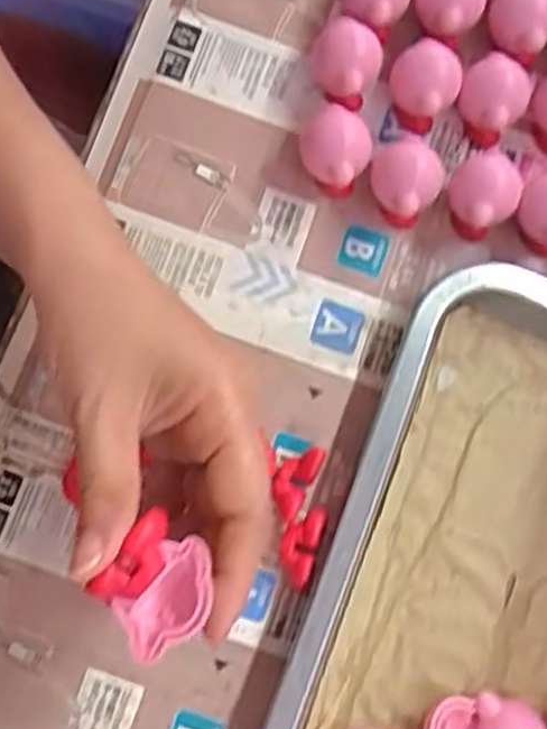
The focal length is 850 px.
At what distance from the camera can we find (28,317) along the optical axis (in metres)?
0.35

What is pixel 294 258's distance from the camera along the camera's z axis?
367mm

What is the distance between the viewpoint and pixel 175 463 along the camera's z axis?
0.30 metres

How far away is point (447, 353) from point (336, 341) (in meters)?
0.05

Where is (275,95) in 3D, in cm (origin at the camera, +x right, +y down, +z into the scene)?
(0.0, -12.0, 37.6)

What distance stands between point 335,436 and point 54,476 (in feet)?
0.38

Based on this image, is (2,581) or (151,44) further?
(151,44)

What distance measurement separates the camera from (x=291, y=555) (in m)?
0.34

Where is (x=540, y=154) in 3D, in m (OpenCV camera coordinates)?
(0.120, -0.095, 0.386)

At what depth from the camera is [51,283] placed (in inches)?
10.58

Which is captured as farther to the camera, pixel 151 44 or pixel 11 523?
pixel 151 44

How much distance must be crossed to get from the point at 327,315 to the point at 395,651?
13.9 cm

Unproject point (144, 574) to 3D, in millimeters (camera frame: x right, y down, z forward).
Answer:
(-38, 62, 251)

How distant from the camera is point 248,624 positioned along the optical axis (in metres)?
0.34

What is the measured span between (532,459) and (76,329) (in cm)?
20.3

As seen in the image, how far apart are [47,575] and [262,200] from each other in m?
0.18

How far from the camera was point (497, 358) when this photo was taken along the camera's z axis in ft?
1.22

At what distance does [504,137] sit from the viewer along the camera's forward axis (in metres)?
0.39

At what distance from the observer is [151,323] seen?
0.876 ft

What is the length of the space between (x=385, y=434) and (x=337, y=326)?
0.05 metres
